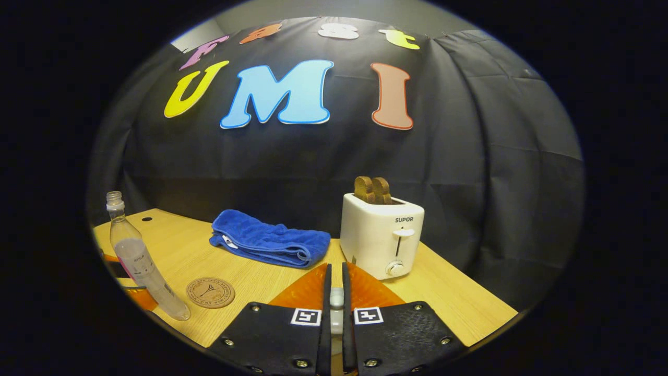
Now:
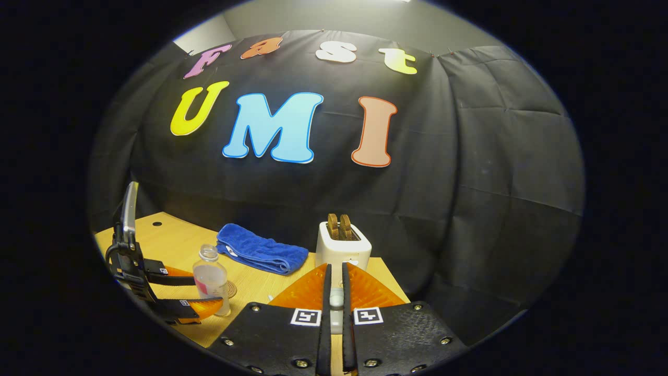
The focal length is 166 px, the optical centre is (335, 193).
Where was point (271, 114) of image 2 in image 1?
[277, 80]
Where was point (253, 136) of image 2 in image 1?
[256, 102]
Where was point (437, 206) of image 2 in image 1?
[470, 170]
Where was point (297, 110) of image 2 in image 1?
[307, 74]
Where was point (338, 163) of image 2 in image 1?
[357, 125]
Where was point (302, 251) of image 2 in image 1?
[323, 235]
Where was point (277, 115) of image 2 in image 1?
[284, 80]
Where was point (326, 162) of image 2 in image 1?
[343, 124]
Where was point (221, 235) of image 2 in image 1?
[217, 224]
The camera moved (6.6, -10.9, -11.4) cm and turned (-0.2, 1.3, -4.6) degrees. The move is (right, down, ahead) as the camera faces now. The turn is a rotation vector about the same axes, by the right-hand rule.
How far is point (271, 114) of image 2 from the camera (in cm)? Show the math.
Same point in image 1: (277, 80)
Lens distortion: too large to triangulate
Depth ≈ 51.1 cm
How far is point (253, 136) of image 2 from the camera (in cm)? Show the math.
Same point in image 1: (256, 102)
Lens distortion: too large to triangulate
Depth ≈ 51.8 cm
